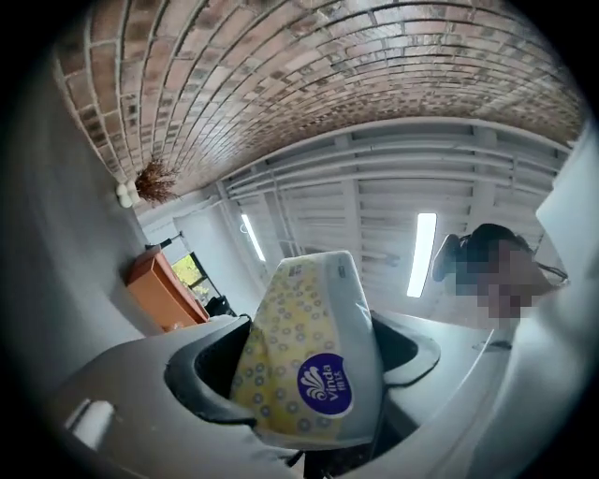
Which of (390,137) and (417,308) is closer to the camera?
(390,137)

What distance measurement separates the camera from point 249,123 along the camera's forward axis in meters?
0.62

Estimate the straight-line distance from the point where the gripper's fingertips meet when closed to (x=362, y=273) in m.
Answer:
2.61

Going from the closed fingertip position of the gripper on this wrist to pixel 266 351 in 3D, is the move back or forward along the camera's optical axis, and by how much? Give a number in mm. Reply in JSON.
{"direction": "back", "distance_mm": 37}

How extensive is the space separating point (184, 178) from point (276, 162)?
1.53m

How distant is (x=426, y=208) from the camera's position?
1.39 metres

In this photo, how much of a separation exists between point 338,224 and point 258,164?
175.7 centimetres

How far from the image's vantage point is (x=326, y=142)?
168.7cm

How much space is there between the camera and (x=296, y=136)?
112.4 centimetres

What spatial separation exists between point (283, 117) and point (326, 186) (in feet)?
4.85

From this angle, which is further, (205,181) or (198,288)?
(198,288)

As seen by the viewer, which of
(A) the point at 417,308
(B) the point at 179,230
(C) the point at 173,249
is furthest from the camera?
(C) the point at 173,249

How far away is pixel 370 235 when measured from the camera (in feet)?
6.62

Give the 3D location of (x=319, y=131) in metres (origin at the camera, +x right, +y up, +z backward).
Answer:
(0.167, 0.998, -1.098)

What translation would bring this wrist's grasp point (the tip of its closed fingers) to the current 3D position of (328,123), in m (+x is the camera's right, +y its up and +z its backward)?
(0.194, 0.946, -0.770)

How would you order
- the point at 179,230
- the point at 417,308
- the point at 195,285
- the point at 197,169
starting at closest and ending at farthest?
the point at 179,230 < the point at 197,169 < the point at 417,308 < the point at 195,285

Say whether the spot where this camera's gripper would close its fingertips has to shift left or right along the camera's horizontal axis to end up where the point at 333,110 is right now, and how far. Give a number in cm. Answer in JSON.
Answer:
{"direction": "right", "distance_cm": 18.5}

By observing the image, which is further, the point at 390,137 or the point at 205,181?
the point at 205,181

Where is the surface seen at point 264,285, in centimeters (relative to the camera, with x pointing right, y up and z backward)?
(-124.5, -153.9, -454.0)

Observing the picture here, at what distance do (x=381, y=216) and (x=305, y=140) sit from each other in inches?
54.18

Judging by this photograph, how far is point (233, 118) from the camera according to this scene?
1.631 feet

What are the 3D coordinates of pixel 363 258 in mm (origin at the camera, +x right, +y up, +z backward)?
(1046, -311, -2248)

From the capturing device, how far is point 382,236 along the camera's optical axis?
1.91m

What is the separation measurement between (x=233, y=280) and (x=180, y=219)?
430.9 cm

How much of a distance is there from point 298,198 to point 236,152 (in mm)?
1414

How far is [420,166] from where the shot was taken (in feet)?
3.80

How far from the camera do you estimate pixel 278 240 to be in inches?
122.39
